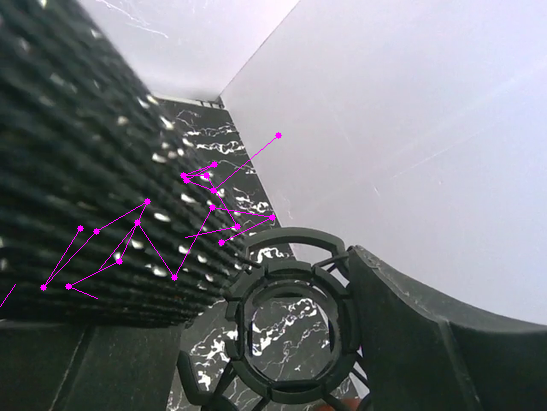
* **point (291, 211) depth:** 75.8 centimetres
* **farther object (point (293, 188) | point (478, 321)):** point (293, 188)
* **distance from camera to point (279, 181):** 77.3 centimetres
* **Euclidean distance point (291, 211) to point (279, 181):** 7.6 centimetres
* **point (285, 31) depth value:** 72.4 centimetres
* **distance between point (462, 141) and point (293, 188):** 34.3 centimetres
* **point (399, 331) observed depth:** 8.5 centimetres
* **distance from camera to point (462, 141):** 54.5 centimetres
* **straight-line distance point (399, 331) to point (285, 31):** 76.2 centimetres
